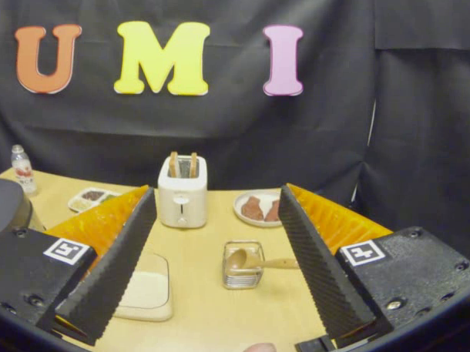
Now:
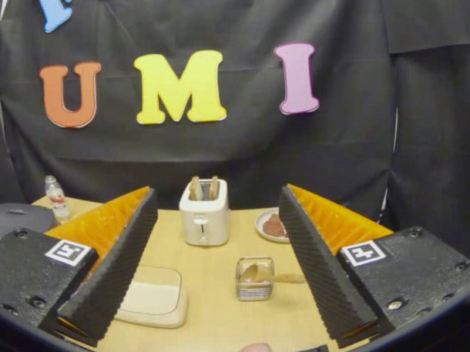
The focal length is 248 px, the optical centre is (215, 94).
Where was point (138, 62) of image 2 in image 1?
[121, 28]
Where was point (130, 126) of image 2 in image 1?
[106, 95]
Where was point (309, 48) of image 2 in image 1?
[298, 32]
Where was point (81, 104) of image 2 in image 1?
[56, 68]
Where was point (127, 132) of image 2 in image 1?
[102, 102]
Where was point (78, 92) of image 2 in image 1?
[55, 55]
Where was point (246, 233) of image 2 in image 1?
[225, 215]
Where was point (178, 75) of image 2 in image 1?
[162, 44]
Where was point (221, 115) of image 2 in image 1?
[202, 90]
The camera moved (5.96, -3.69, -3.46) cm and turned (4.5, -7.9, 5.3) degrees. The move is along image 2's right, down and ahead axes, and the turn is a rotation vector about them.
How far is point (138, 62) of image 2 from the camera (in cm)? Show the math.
In image 1: (121, 28)
Lens distortion: too large to triangulate
Depth ≈ 98.8 cm
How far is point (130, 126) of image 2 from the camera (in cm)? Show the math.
In image 1: (106, 95)
Lens distortion: too large to triangulate
Depth ≈ 96.5 cm
